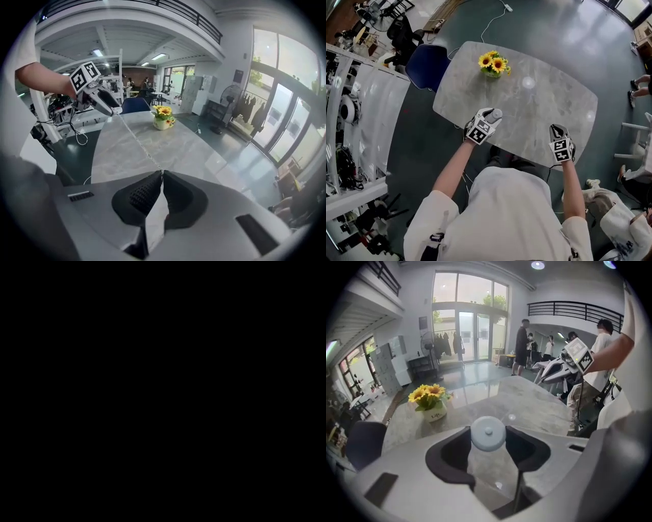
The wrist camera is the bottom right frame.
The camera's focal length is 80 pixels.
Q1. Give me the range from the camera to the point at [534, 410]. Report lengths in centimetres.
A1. 42.1 centimetres, roughly.

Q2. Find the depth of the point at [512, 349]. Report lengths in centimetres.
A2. I'd estimate 418.3 centimetres.

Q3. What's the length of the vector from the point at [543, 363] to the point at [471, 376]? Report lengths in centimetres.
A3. I get 212.5 centimetres.

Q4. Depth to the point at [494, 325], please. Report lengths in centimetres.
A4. Approximately 324.0 centimetres.

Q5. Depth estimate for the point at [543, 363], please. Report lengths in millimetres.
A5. It's roughly 1472 millimetres from the lens.

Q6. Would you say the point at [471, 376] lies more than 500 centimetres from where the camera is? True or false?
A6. false

